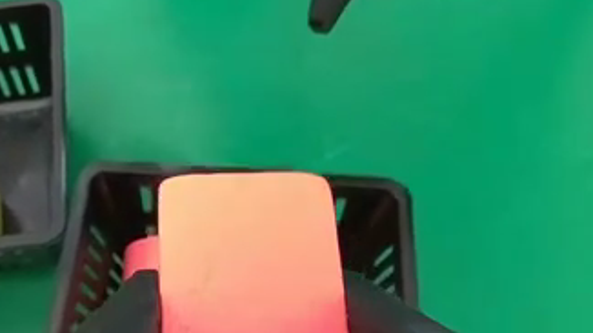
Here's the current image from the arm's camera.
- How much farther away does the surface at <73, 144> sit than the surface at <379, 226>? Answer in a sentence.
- It's 4.9 cm deeper.
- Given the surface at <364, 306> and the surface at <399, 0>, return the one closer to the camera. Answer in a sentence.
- That would be the surface at <364, 306>.
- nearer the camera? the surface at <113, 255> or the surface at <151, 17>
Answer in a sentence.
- That's the surface at <113, 255>.
